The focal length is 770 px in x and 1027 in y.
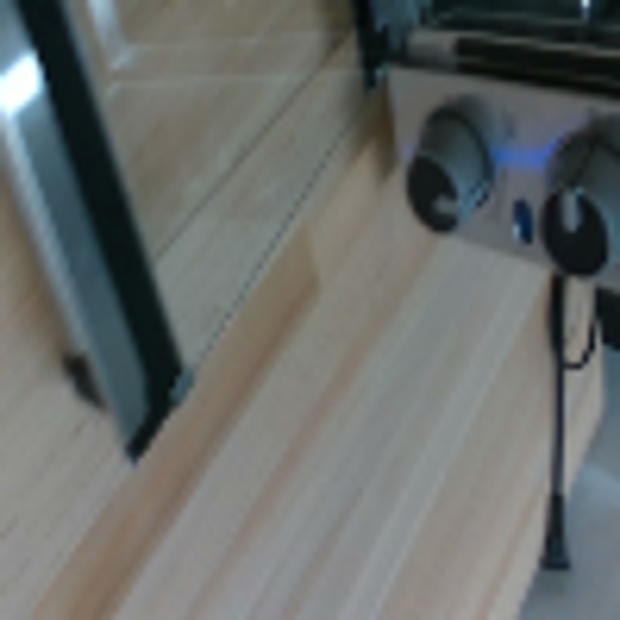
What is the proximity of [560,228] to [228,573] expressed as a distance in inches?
7.54

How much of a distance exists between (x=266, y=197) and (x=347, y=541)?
17.8 centimetres

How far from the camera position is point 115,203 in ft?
0.84

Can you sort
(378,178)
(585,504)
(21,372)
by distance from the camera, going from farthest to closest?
(585,504)
(378,178)
(21,372)

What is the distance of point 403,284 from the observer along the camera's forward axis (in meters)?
0.44

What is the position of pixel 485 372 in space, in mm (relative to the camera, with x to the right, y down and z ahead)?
(119, 32, 532)

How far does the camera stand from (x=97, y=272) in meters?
0.25

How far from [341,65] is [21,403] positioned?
18.0cm

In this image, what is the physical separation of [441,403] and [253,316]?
0.605 feet

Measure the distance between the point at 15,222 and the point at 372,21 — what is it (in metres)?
0.17

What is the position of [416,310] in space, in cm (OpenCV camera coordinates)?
(6.2, 0.0, 45.4)

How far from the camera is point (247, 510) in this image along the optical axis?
14.73 inches

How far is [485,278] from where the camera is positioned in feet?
1.67

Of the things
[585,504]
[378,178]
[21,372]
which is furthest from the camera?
[585,504]

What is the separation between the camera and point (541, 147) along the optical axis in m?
0.32

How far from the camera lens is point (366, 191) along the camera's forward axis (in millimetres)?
398

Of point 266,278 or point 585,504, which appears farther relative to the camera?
point 585,504

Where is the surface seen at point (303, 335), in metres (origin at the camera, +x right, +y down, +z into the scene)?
(-0.003, 0.009, 0.383)

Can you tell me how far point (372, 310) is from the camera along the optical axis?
1.385 ft

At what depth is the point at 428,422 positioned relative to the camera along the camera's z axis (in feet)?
1.61

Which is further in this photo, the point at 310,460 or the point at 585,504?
the point at 585,504

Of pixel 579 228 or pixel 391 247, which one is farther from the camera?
pixel 391 247
